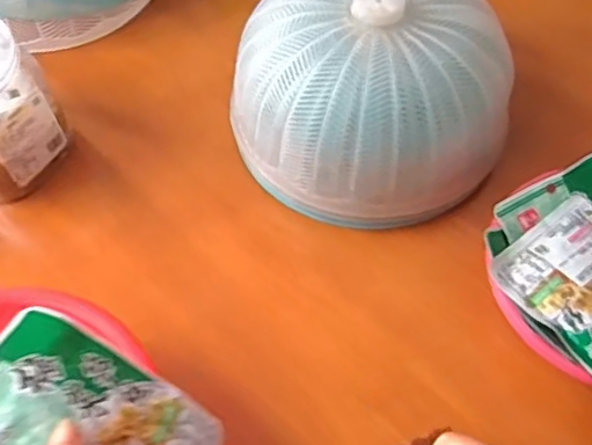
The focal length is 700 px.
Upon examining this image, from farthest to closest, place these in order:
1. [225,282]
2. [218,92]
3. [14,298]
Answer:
[218,92] > [225,282] > [14,298]

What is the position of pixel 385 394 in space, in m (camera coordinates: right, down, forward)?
(0.065, 0.126, 0.535)

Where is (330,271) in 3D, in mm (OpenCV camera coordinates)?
(28, 39, 579)

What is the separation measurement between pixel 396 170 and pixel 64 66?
378 millimetres

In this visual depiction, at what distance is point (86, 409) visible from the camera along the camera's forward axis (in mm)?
402

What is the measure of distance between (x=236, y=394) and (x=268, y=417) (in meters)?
0.029

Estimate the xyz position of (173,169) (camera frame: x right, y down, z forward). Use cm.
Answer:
(-11.3, -4.8, 63.1)

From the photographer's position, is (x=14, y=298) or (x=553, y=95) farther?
(x=553, y=95)

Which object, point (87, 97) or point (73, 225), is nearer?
point (73, 225)

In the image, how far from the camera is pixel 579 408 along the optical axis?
53.0cm

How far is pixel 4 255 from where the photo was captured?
59.7 centimetres

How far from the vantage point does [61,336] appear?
16.80 inches

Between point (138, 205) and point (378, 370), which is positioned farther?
point (138, 205)

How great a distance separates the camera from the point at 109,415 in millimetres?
408

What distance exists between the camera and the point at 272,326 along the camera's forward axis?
0.556 meters

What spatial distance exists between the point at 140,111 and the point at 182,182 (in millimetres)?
101

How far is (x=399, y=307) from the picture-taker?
1.867 ft

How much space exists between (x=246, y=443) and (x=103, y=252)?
19.9cm

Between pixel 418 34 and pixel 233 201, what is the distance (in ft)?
0.690

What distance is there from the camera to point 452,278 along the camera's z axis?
58.2cm

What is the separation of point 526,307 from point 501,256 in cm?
4.3

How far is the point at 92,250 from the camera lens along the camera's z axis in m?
0.595

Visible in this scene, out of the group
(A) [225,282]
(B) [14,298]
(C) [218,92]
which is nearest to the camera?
(B) [14,298]
